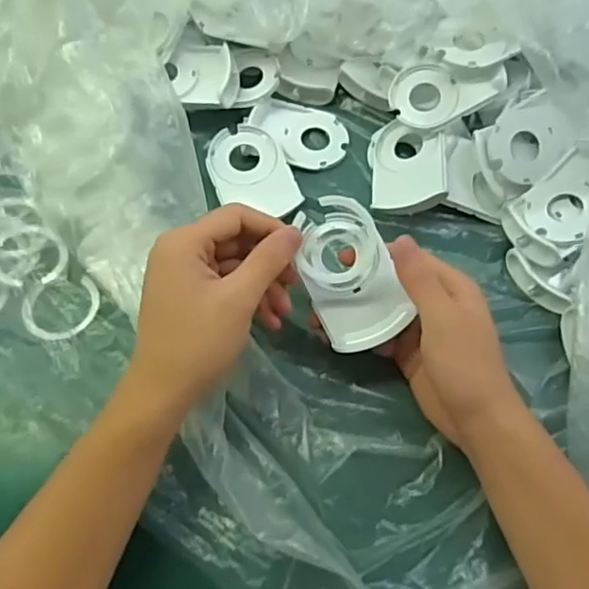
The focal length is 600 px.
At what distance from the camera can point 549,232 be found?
1.327ft

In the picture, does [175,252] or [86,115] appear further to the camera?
[86,115]

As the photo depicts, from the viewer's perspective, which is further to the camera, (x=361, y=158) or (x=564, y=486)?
(x=361, y=158)

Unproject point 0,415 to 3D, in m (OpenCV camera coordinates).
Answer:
(-0.186, 0.075, 0.400)

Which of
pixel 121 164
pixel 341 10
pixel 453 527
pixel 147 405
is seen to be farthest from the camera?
pixel 341 10

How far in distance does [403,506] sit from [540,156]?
264mm

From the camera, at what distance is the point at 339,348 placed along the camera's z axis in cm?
36.9

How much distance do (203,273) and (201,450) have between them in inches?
4.23

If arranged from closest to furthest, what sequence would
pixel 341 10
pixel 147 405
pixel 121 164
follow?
pixel 147 405
pixel 121 164
pixel 341 10

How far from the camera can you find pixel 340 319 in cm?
37.2

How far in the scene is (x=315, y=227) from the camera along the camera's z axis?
1.231 feet

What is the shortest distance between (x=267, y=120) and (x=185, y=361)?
248 mm

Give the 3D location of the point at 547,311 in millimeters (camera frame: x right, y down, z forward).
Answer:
(178, 11, 412)

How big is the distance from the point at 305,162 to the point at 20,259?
21.8cm

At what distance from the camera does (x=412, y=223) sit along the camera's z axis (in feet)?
1.448

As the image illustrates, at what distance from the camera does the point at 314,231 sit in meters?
0.375

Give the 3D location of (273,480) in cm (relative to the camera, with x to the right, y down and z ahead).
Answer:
(-1.2, 10.8, 36.2)

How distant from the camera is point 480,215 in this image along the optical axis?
44.2cm

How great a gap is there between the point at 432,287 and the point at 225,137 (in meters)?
0.216

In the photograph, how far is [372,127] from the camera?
1.602 feet

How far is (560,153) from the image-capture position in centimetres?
42.5

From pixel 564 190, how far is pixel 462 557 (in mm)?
253

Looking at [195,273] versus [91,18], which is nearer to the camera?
[195,273]
